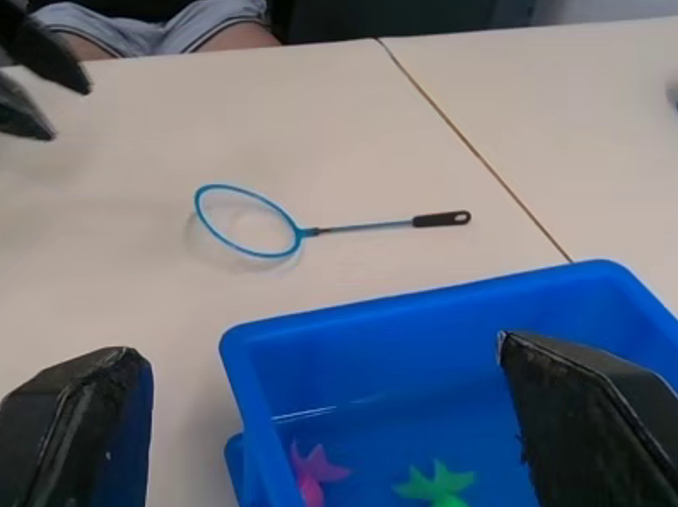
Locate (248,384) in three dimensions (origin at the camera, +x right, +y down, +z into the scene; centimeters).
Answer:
(-3.4, 4.9, 24.6)

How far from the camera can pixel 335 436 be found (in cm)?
30.4

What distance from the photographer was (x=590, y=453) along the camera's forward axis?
75mm

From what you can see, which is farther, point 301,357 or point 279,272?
point 279,272

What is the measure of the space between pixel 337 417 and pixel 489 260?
0.177 metres

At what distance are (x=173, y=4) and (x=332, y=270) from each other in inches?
30.37

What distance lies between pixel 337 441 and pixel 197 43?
2.734ft

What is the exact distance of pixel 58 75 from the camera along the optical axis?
0.382 metres

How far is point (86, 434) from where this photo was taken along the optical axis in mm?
66

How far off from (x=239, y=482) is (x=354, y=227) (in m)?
0.214

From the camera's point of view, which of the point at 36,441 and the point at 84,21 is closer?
the point at 36,441

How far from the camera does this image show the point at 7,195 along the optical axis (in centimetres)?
43.6

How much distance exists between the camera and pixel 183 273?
39.6 cm

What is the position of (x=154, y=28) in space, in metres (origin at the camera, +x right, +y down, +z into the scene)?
(-0.282, -0.342, 1.017)

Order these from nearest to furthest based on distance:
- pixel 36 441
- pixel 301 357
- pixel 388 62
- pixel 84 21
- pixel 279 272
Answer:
pixel 36 441 → pixel 301 357 → pixel 279 272 → pixel 388 62 → pixel 84 21

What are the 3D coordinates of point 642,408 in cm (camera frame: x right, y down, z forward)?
(3.1, 1.6, 7.1)

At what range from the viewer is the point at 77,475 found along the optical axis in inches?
2.39

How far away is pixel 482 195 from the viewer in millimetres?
498

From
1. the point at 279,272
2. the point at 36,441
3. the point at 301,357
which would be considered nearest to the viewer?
the point at 36,441

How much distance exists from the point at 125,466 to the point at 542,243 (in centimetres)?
41.8

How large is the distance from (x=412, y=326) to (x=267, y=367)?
0.224 feet

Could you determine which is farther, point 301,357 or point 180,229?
point 180,229

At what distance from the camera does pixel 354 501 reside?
0.282 metres
